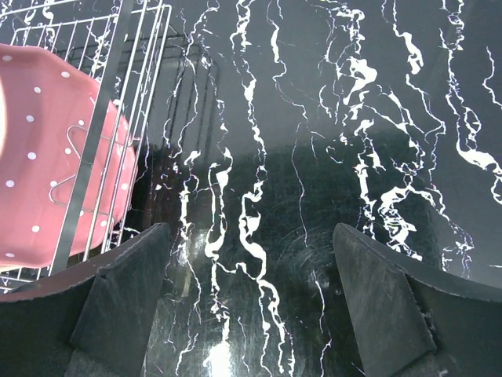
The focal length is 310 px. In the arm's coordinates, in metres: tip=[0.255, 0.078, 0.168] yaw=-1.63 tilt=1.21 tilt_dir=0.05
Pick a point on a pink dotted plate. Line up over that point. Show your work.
Pink dotted plate: pixel (47, 157)
Spot straight below the gripper: (300, 262)
Gap right in the image ≈ -0.198 m
Gap up in the image ≈ 0.085 m
Image right, in the arm's axes = (cos(yaw), sin(yaw)) = (cos(-1.63), sin(-1.63)) = (-0.059, -0.998)
Image up, in the arm's axes = (-sin(yaw), cos(yaw)) = (0.998, -0.059)
Move = gap right * image right + gap up * image up = -0.198 * (-0.059, -0.998) + 0.085 * (0.998, -0.059) = (0.097, 0.193) m
Target = tip + move = (0.255, 0.078) + (0.097, 0.193) = (0.352, 0.271) m
Length of the move = sqrt(0.097^2 + 0.193^2) = 0.216 m
Lined up already (within 0.02 m)? 0.216 >= 0.02, so no
